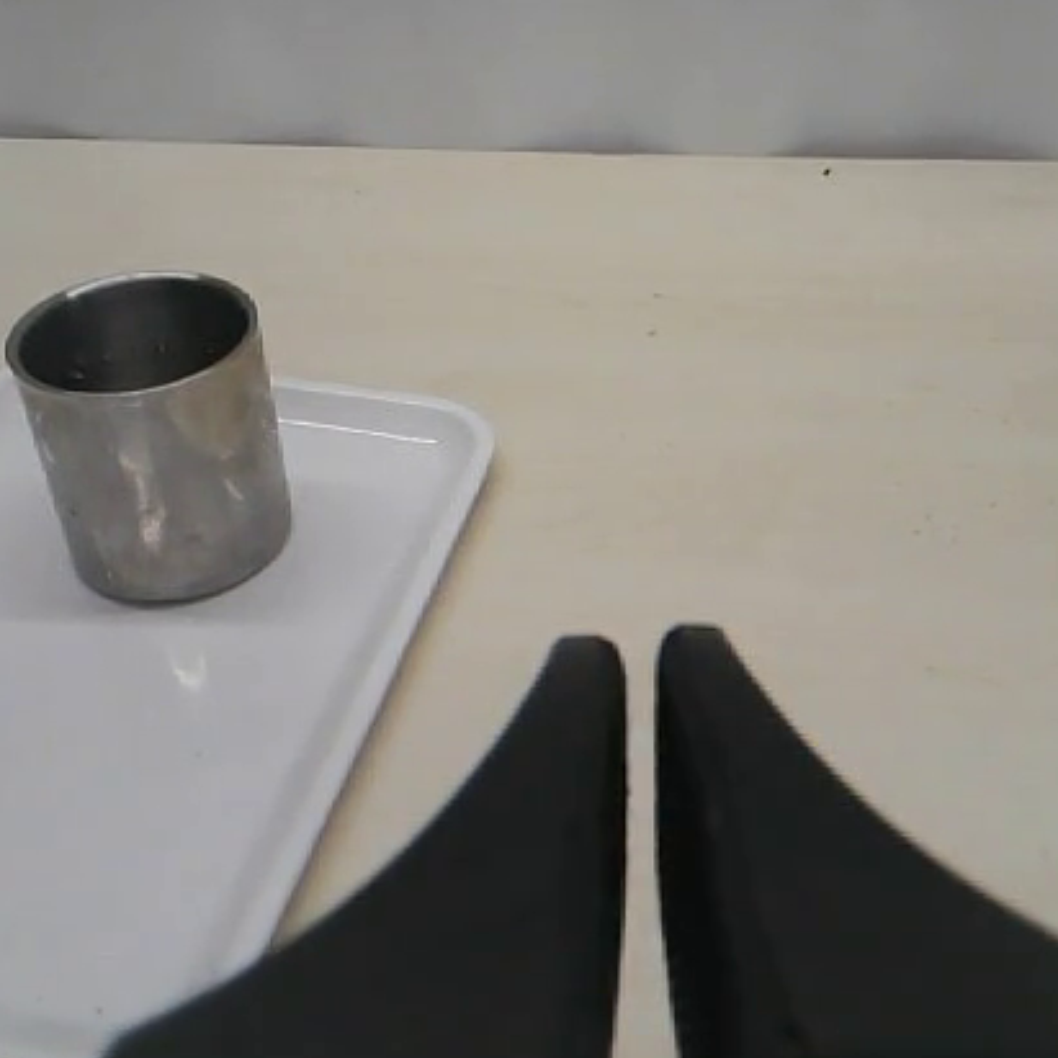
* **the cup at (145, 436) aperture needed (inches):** 2.7
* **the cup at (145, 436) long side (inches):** 4.2
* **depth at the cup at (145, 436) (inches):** 14.2
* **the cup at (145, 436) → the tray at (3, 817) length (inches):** 4.2
